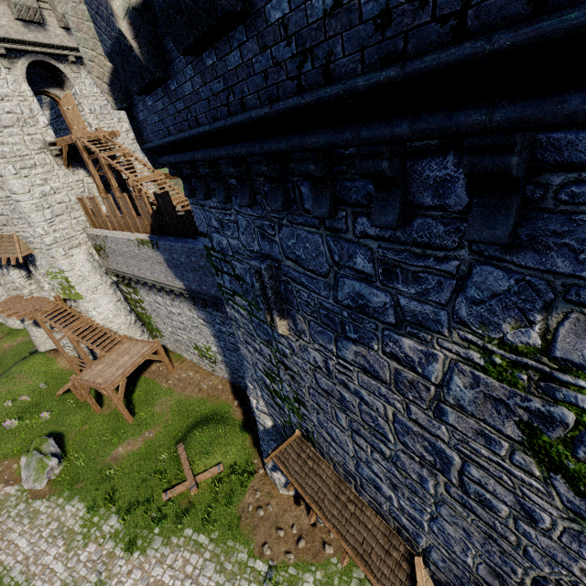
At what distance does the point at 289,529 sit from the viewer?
12086 mm

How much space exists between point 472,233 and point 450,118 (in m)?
0.93

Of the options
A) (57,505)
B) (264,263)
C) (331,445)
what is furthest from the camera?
(57,505)

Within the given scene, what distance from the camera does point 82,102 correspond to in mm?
19453

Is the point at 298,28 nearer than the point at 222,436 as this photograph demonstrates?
Yes

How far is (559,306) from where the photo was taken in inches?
93.3

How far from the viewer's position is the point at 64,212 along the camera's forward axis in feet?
61.8

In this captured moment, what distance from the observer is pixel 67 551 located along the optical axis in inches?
506

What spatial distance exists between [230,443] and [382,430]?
12.7 meters

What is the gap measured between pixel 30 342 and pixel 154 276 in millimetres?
22332

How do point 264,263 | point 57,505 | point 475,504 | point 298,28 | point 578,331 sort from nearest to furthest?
point 578,331 < point 298,28 < point 475,504 < point 264,263 < point 57,505

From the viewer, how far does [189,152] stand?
579 cm

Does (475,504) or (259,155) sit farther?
(475,504)

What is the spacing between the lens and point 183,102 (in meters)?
4.79

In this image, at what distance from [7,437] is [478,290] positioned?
2747cm

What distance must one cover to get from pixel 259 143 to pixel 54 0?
79.1 feet

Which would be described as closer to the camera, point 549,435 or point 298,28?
point 298,28

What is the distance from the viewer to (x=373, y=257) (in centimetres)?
371

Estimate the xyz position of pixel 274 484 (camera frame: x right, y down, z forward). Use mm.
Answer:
(-879, 8981, 13719)

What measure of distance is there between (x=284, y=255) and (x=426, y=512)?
17.9ft

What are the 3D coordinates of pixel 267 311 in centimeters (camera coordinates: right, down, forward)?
(-58, 43, 677)

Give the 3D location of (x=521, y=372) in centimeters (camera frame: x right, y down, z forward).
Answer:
(223, 77, 286)

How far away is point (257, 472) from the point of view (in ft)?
47.0
